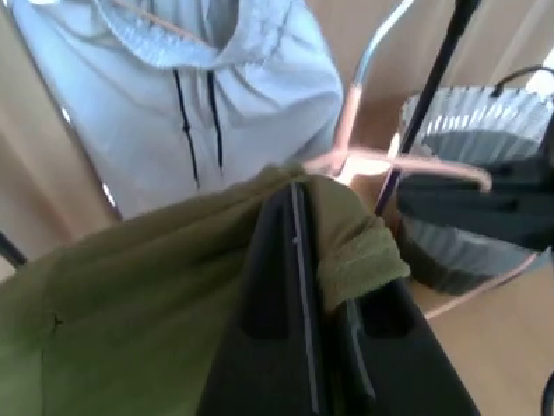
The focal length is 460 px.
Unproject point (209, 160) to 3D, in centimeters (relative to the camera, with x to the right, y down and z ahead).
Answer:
(-8.3, -5.8, 56.3)

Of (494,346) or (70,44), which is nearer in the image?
(70,44)

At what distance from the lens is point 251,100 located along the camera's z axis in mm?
434

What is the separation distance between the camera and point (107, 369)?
15.0 cm

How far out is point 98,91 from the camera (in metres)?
0.602

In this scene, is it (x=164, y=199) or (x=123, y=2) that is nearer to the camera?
(x=123, y=2)

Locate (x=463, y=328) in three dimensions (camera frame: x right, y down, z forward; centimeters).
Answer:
(52.9, 34.2, 129.1)

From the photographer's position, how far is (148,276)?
150 millimetres

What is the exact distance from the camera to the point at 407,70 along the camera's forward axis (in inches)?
43.42

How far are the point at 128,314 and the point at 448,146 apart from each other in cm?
120.3

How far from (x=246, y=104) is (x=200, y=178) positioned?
18.6cm

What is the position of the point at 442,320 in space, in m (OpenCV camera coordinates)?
(0.469, 0.318, 1.292)

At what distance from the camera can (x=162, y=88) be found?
0.529 metres

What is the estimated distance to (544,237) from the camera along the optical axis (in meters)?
0.226

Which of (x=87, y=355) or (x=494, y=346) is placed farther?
(x=494, y=346)

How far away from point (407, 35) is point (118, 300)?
3.260 feet

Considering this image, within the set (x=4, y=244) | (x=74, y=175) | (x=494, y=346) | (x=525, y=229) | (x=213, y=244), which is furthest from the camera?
(x=494, y=346)

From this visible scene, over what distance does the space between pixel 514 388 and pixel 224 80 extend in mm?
1200

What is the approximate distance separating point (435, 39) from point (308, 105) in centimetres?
77.7

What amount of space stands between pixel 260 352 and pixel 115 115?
598 millimetres

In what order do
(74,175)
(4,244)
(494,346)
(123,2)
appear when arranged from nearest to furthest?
1. (123,2)
2. (4,244)
3. (74,175)
4. (494,346)

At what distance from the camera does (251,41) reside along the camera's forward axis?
0.364 m

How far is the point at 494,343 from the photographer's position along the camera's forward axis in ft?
4.175
